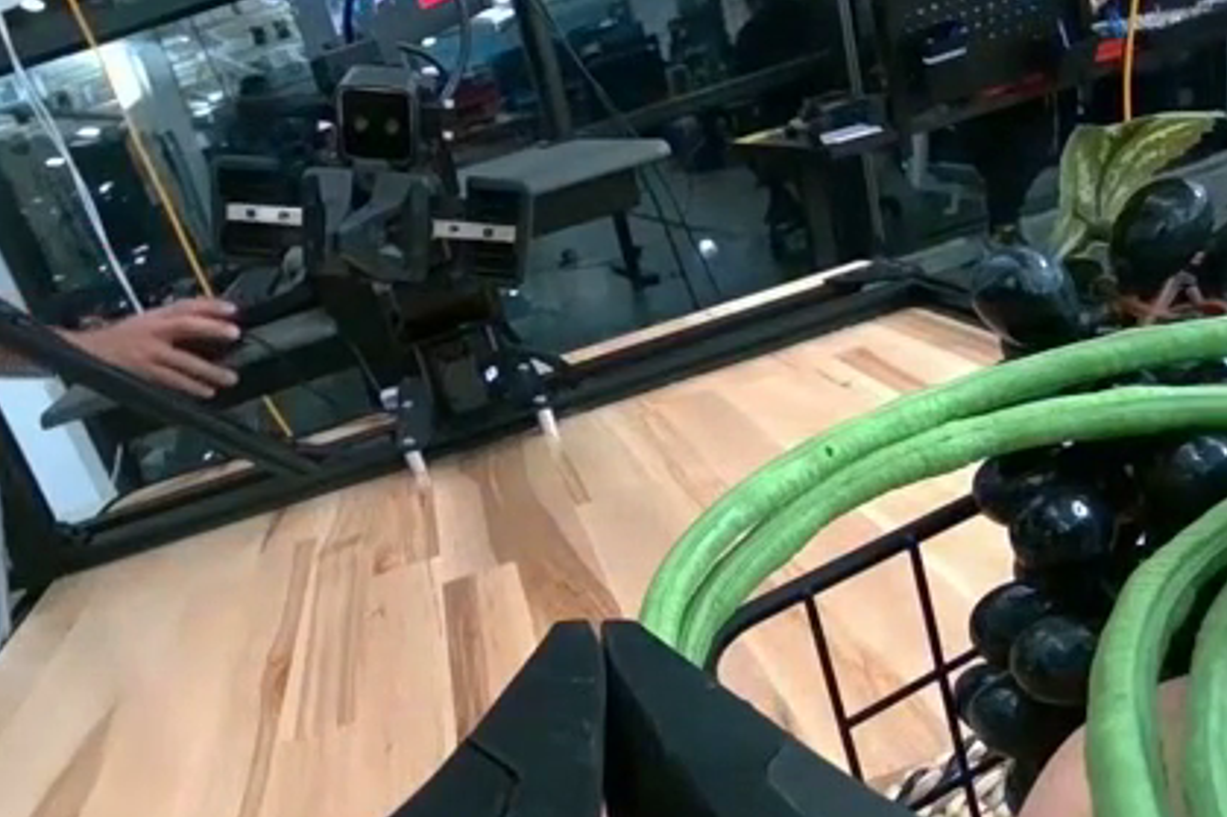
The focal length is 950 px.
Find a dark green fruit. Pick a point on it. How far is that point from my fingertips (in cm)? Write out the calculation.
Where the fingertips would meet: pixel (610, 654), depth ≈ 10.9 cm
Dark green fruit: pixel (1161, 229), depth ≈ 18.6 cm
Ahead = object depth − fingertip depth = 18.6 − 10.9 = 7.7 cm
Right of the fingertips ≈ 11.7 cm
Down from the fingertips ≈ -7.1 cm
Total distance = √(ahead² + right² + down²) = √(7.7² + 11.7² + (-7.1)²) = 15.7 cm
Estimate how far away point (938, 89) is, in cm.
221.2
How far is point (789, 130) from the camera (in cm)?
265.7
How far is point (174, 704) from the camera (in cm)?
50.8
